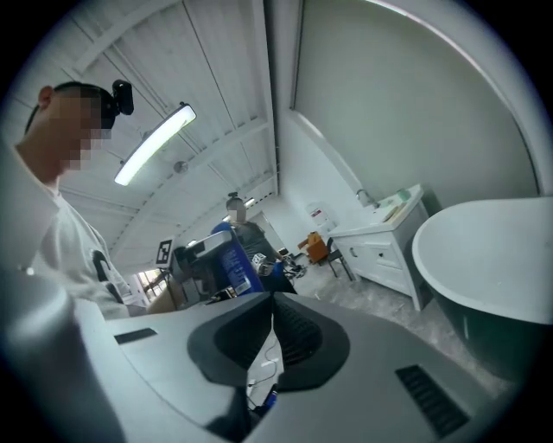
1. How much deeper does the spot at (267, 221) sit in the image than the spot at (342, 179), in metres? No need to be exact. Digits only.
3.0
